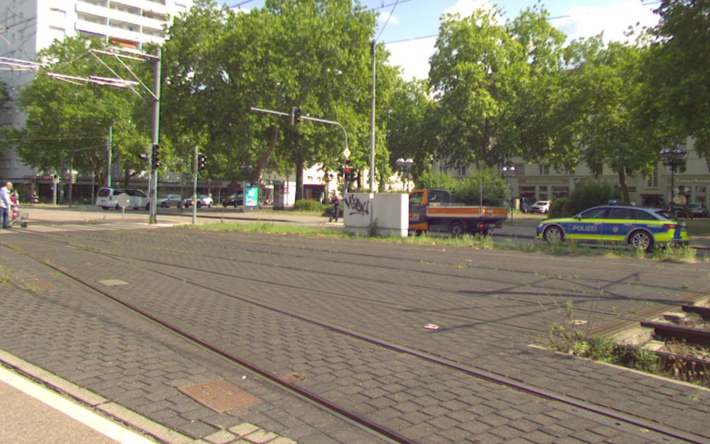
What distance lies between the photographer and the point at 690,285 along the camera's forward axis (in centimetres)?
1000

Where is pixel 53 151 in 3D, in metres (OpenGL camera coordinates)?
(-36.87, 8.41, -76.25)

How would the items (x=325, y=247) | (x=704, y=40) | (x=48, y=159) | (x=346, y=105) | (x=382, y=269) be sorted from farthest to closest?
1. (x=48, y=159)
2. (x=346, y=105)
3. (x=704, y=40)
4. (x=325, y=247)
5. (x=382, y=269)

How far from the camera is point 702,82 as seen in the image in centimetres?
2596

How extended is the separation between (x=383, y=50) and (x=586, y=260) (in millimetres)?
50984

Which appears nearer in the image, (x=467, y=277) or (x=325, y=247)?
(x=467, y=277)

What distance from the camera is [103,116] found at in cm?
7435

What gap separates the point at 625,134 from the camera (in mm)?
54584

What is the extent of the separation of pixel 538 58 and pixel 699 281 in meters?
65.1

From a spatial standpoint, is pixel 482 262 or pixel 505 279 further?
pixel 482 262

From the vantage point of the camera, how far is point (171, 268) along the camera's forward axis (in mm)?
11797

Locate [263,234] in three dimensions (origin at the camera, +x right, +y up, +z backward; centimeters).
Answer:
(-324, -43, -2215)

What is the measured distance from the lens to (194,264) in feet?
41.4

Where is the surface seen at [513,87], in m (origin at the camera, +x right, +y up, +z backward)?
(17.17, 14.12, -66.24)

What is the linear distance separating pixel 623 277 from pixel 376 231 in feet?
31.8

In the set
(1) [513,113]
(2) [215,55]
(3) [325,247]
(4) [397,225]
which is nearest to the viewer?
(3) [325,247]

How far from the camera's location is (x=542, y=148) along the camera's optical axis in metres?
67.4

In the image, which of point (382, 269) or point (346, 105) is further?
point (346, 105)

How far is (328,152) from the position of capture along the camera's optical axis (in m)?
50.3

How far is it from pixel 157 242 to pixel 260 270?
7.71 metres

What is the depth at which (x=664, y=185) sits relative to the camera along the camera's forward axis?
7691cm

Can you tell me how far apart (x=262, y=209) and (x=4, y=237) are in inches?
1404

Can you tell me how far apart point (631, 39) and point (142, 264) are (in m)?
60.9
